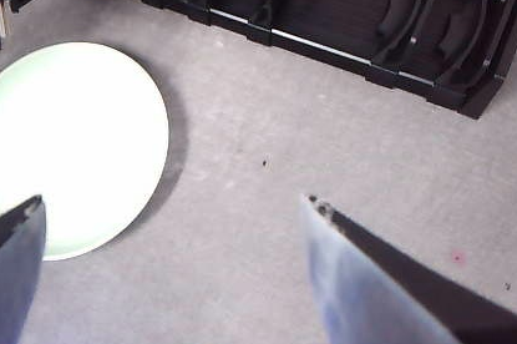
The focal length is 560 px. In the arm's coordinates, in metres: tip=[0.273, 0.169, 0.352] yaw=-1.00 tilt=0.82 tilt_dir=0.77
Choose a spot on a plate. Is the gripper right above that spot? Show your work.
Plate: pixel (69, 127)
Going straight down, the gripper lands at: (268, 315)
Error right in the picture ≈ -0.176 m
Error up in the picture ≈ 0.164 m
Picture right, in the arm's axes = (cos(yaw), sin(yaw)) = (cos(-1.00), sin(-1.00)) = (0.540, -0.841)
Picture up, in the arm's axes = (-sin(yaw), cos(yaw)) = (0.841, 0.540)
Move = error right * picture right + error up * picture up = -0.176 * (0.540, -0.841) + 0.164 * (0.841, 0.540) = (0.043, 0.237) m
Goal = tip + move = (0.273, 0.169) + (0.043, 0.237) = (0.316, 0.406) m
Distance to move = sqrt(0.043^2 + 0.237^2) = 0.241 m
Lined up (within 0.02 m)? 0.241 >= 0.02, so no
